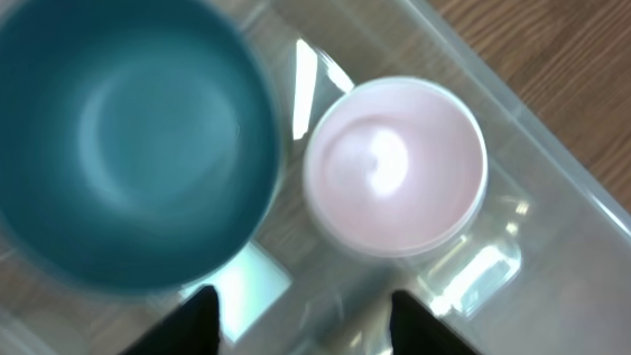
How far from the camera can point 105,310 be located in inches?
11.78

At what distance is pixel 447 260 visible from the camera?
0.29 metres

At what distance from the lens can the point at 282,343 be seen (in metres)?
0.30

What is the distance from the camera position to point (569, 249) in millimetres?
290

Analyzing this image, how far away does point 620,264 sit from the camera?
291mm

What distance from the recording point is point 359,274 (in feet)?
0.96

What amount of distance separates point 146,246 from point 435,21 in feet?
0.84

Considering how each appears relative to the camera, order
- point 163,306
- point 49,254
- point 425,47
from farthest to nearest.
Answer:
1. point 163,306
2. point 425,47
3. point 49,254

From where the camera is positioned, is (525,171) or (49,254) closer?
(49,254)

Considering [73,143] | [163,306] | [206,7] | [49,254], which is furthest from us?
[163,306]

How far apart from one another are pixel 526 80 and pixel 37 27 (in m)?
0.32

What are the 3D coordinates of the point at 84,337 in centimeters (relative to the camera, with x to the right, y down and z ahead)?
(-19.5, 13.6, 30.2)

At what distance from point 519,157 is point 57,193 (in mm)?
325

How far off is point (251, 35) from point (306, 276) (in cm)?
19.2

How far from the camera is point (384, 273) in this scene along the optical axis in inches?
11.53

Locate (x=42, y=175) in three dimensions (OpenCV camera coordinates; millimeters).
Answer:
(-168, -1, 218)

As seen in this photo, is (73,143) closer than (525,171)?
Yes

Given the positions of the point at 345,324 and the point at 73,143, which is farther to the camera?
the point at 345,324

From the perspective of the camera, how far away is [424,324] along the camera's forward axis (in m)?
0.07

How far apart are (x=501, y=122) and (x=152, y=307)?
0.32m

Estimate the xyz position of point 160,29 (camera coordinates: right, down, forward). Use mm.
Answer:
(-94, -89, 216)

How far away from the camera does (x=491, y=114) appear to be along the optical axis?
27.8 centimetres

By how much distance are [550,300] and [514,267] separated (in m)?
0.04
